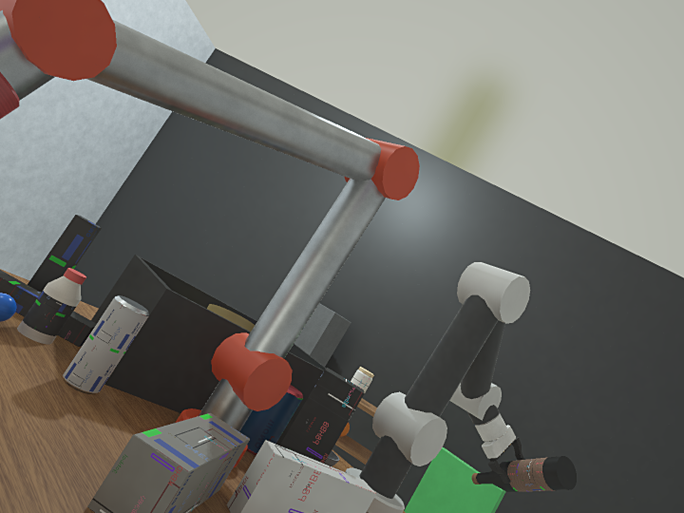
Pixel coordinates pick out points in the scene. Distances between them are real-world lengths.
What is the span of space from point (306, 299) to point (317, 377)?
269 millimetres

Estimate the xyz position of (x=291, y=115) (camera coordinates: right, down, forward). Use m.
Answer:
(-0.065, -0.181, 0.657)

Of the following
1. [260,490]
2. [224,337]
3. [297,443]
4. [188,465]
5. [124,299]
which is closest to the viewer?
[188,465]

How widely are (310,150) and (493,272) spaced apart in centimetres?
49.4

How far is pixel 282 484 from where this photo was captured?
0.611 m

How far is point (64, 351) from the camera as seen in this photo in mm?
817

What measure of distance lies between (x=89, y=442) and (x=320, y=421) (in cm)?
33.4

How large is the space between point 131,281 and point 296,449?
17.63 inches

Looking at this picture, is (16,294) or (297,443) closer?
(297,443)

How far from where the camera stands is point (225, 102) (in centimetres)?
59.4

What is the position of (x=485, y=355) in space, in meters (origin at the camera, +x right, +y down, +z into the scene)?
(0.325, 0.224, 1.136)

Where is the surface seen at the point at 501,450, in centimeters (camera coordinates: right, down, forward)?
(41.1, 50.2, 129.6)

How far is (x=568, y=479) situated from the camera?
1.199 metres

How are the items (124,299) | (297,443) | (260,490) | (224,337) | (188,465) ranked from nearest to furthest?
(188,465), (260,490), (124,299), (297,443), (224,337)

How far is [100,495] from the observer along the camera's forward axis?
18.20 inches

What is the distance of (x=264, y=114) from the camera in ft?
2.066

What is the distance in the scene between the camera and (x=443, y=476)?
2007mm

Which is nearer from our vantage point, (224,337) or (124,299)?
(124,299)

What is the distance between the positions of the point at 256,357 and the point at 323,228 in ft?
0.714

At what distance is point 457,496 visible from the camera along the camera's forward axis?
1.943 m

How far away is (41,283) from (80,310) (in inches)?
7.22

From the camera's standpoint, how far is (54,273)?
95.4 cm
